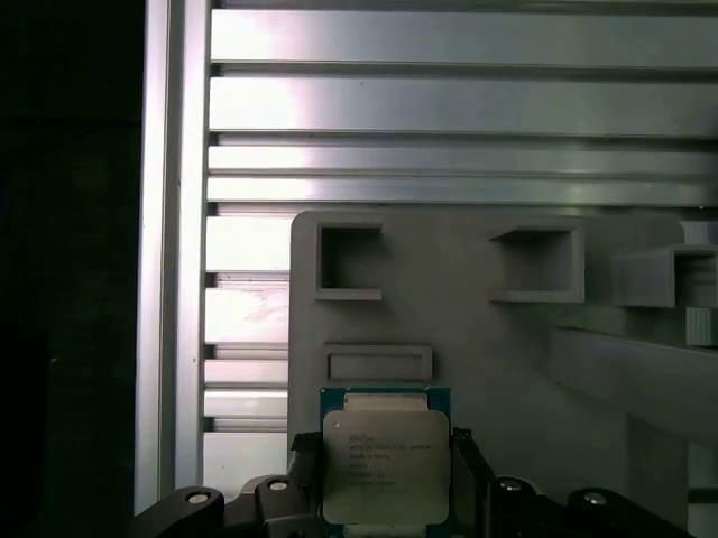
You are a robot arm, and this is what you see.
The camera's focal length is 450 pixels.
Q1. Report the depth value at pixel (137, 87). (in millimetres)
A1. 1068 mm.

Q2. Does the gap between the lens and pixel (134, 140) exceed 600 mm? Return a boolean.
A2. True

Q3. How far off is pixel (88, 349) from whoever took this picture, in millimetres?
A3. 1069 mm.

